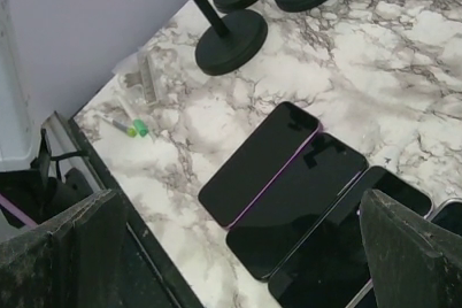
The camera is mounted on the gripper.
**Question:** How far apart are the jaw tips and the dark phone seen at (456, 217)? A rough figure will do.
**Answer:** 246 mm

